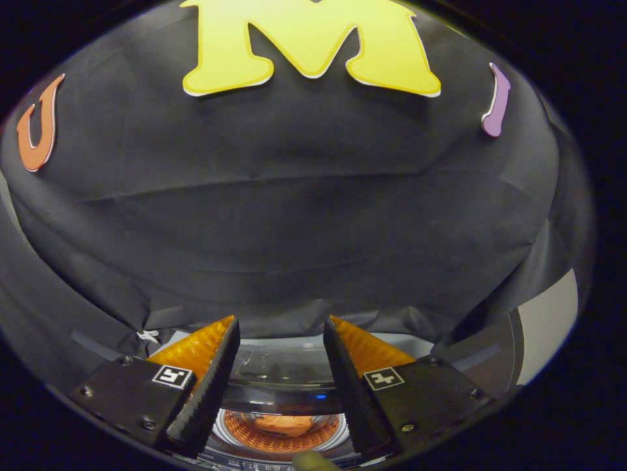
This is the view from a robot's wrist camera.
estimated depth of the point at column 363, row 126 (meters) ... 0.269
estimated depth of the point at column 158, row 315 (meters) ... 0.635
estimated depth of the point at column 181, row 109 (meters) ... 0.198
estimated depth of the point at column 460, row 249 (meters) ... 0.547
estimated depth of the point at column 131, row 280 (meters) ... 0.460
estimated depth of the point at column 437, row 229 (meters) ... 0.470
